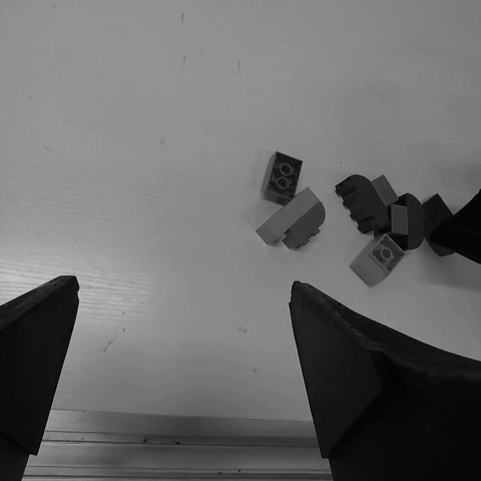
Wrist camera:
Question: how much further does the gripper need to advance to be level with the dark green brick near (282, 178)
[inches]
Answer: 9.1 inches

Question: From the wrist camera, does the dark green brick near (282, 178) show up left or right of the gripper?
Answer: right

